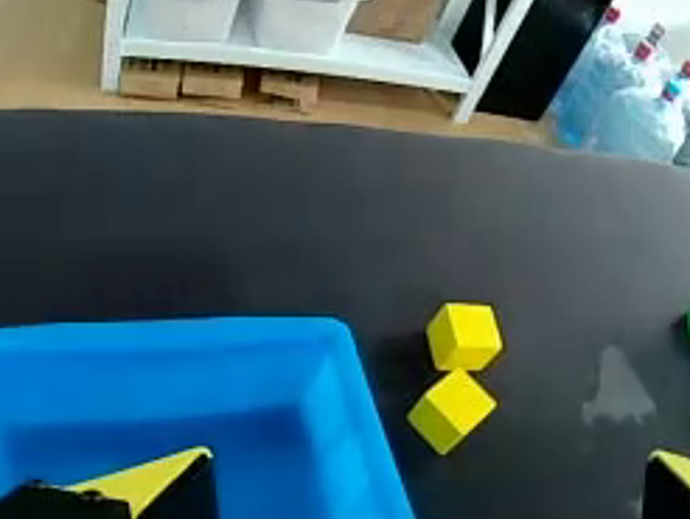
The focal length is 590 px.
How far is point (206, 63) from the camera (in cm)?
151.5
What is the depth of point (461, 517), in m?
0.29
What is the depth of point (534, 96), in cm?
198.2
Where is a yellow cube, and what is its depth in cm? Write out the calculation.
Position in the image: (452, 402)
Edges: (423, 437), (479, 382)
Span in pixels = √((479 − 423)² + (437 − 382)²) = 78 px
Physical span ≈ 4.2 cm
Depth = focal length × physical span ÷ span in pixels = 590 × 4.2 ÷ 78 = 31.8 cm
